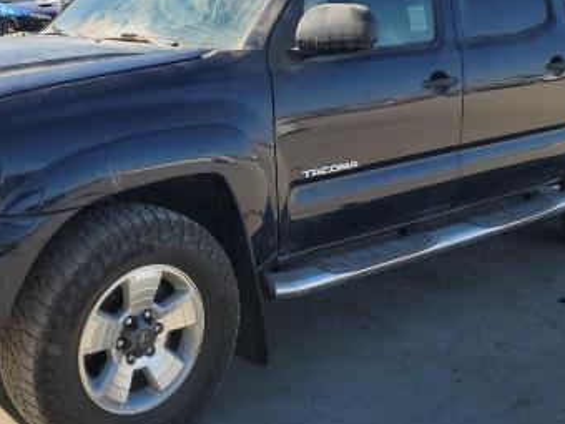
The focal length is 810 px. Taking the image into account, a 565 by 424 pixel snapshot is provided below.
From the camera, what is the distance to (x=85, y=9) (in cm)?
402

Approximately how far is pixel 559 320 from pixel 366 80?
167 cm

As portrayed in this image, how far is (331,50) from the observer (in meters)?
3.11

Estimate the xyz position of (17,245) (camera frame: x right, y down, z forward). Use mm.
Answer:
(-811, 102, 2449)

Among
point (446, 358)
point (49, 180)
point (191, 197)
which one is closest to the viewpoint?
point (49, 180)

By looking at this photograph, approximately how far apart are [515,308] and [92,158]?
2.58 m

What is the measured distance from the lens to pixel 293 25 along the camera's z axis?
3198mm

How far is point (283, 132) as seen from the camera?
312cm

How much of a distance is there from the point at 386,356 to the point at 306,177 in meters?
0.99

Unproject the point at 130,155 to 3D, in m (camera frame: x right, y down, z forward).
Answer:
(-0.51, -0.19, 2.66)

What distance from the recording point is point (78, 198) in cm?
257

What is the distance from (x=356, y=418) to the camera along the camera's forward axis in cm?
322

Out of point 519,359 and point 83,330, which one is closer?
point 83,330

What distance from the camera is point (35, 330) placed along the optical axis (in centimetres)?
255

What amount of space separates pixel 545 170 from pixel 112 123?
278cm

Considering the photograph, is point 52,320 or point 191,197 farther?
point 191,197

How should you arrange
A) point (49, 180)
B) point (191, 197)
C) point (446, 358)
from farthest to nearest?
point (446, 358), point (191, 197), point (49, 180)

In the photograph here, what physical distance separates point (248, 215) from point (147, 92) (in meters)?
0.63

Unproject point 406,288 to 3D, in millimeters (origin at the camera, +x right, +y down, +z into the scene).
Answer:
(669, 410, 4490)

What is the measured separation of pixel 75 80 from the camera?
2.66m

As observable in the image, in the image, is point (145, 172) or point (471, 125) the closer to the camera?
point (145, 172)

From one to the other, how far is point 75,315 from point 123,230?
0.31 m

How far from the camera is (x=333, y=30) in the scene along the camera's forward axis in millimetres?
3036
